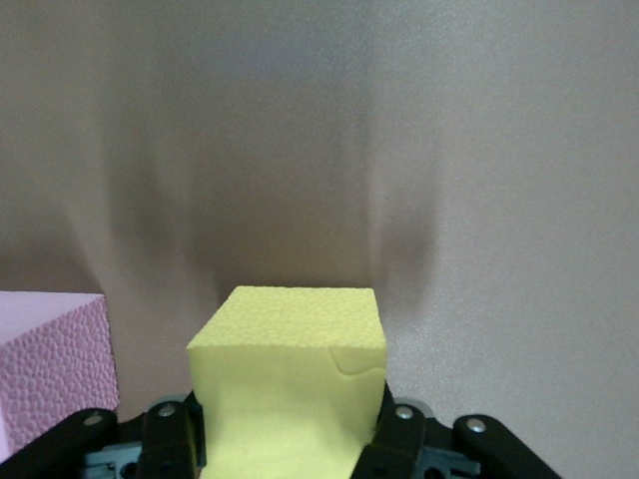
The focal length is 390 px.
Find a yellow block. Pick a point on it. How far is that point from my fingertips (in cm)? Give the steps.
Where the fingertips would meet: pixel (298, 390), depth ≈ 16.4 cm
Yellow block: pixel (287, 359), depth ≈ 11.4 cm
Forward = object depth - fingertip depth = 11.4 - 16.4 = -5.0 cm
Right of the fingertips ≈ 0.0 cm
Down from the fingertips ≈ -2.8 cm
Total distance = sqrt(forward^2 + right^2 + down^2) = sqrt((-5.0)^2 + 0.0^2 + (-2.8)^2) = 5.7 cm
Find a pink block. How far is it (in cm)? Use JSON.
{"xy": [56, 358], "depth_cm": 15.5}
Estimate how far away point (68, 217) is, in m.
0.177
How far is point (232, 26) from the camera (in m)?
0.156
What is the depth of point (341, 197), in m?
0.165
